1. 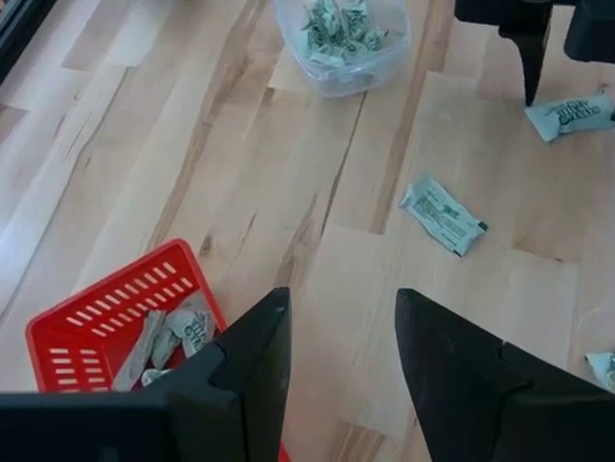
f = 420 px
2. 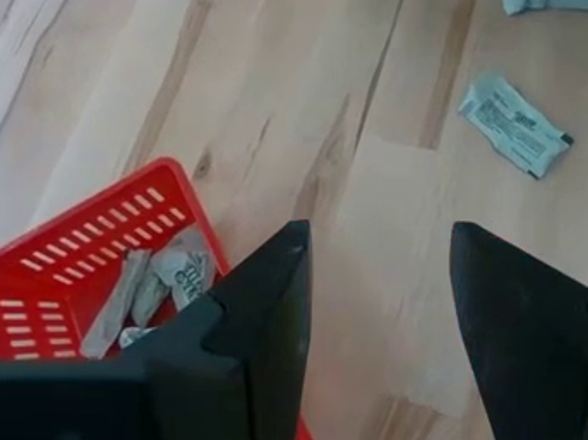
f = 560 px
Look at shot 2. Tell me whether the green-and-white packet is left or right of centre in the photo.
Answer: right
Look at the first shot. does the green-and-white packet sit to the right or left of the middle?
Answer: right
